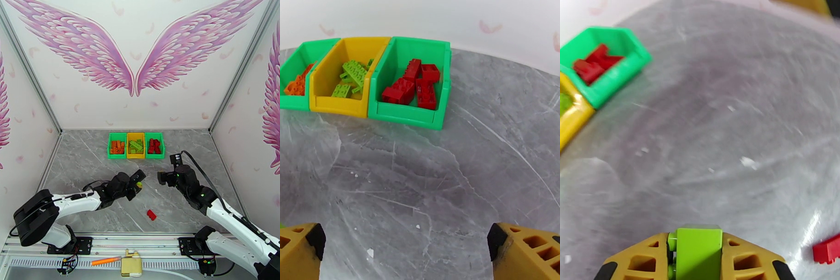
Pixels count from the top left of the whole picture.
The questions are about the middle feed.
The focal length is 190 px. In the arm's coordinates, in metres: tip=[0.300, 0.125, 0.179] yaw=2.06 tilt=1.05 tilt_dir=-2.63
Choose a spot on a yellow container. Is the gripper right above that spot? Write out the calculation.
Yellow container: pixel (337, 105)
Where the gripper would land: (411, 245)
Offset right in the picture ~ -0.121 m
Offset up in the picture ~ 0.216 m
Picture right, in the arm's axes = (cos(yaw), sin(yaw)) = (cos(2.06), sin(2.06)) = (-0.470, 0.883)
Picture up, in the arm's axes = (-sin(yaw), cos(yaw)) = (-0.883, -0.470)
Move = offset right * picture right + offset up * picture up = -0.121 * (-0.470, 0.883) + 0.216 * (-0.883, -0.470) = (-0.134, -0.208) m
Goal = tip + move = (0.300, 0.125) + (-0.134, -0.208) = (0.166, -0.083) m
Length of the move = sqrt((-0.134)**2 + (-0.208)**2) = 0.247 m
Lined up (within 0.02 m)? 0.247 >= 0.02, so no
